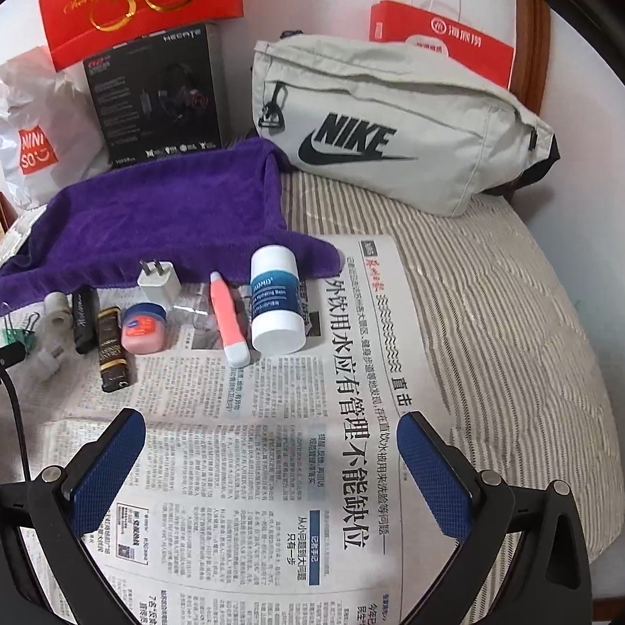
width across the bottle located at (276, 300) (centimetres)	3.4
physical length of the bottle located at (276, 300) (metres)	0.083
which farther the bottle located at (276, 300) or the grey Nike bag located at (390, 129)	grey Nike bag
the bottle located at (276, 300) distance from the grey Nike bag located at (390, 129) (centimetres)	24.1
